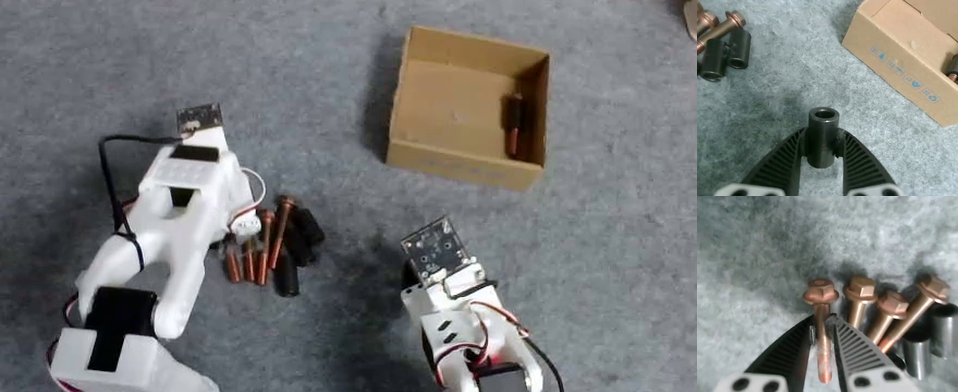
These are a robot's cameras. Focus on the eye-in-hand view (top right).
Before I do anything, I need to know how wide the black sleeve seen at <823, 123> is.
0.8 inches

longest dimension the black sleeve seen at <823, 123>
1.6 inches

